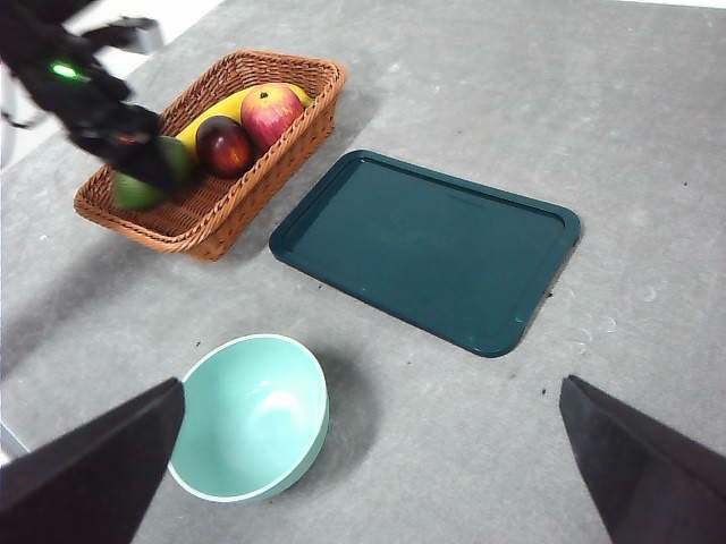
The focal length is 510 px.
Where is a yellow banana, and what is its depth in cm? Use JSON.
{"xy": [220, 110], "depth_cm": 58.7}
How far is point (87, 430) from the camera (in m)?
0.095
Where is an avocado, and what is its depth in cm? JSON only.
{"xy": [142, 183], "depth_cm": 49.2}
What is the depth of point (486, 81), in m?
0.607
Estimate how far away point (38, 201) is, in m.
0.660
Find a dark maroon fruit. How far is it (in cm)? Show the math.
Location: (222, 144)
Endpoints: (204, 166), (242, 128)
Apparent size = √((242 − 204)² + (166 − 128)²) = 54 px
Real size ≈ 6.1 cm
Depth = focal length × real size / apparent size = 510 × 6.1 / 54 = 57.6 cm
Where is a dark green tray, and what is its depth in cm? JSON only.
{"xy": [425, 246], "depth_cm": 47.4}
